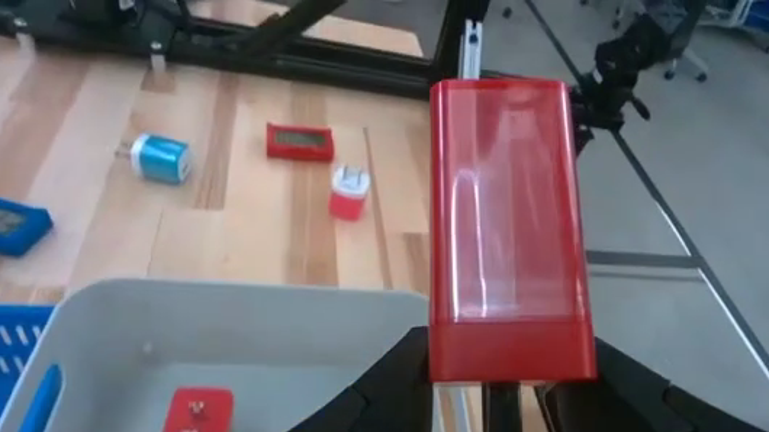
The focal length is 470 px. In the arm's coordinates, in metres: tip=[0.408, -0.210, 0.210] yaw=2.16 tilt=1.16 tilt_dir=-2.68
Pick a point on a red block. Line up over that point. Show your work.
Red block: at (507, 231)
Where the gripper would land: (499, 347)
Offset right in the picture ≈ -0.011 m
Offset up in the picture ≈ -0.002 m
Picture right, in the arm's axes = (cos(yaw), sin(yaw)) = (cos(2.16), sin(2.16)) = (-0.556, 0.831)
Picture up, in the arm's axes = (-sin(yaw), cos(yaw)) = (-0.831, -0.556)
Move = offset right × picture right + offset up × picture up = -0.011 × (-0.556, 0.831) + (-0.002) × (-0.831, -0.556) = (0.008, -0.008) m
Target = tip + move = (0.408, -0.210) + (0.008, -0.008) = (0.416, -0.218) m
Length of the move = √(0.008² + (-0.008)²) = 0.011 m
Lined up before the move (within 0.02 m)? 0.011 < 0.02, so yes
